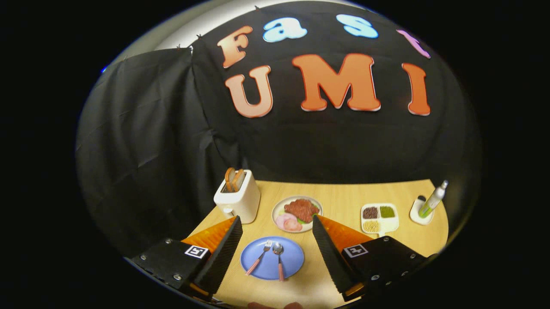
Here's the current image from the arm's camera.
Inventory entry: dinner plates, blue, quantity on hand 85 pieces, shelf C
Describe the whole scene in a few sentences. A light wooden table holds a white toaster with bread in it, a plate of food, a blue plate with utensils, and a white divided dish with differently coloured contents. Behind it hangs a black curtain with large letters spelling "Fast UMI". Two black and orange gripper jaws reach in from the lower corners.
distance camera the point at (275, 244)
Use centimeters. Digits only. 37.3
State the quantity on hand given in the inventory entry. 85 pieces
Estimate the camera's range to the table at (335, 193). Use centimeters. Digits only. 58.9
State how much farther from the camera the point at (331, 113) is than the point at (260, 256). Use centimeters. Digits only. 21.9
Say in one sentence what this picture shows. A fisheye view shows a gripper's two jaws over a wooden table set with food, dishes and a white toaster, in front of a black curtain with colourful letters.
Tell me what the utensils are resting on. The utensils are resting on a blue plate.
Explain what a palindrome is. A palindrome is a word or phrase that reads the same forwards and backwards, such as "level".
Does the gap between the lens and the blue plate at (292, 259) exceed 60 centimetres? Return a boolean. false
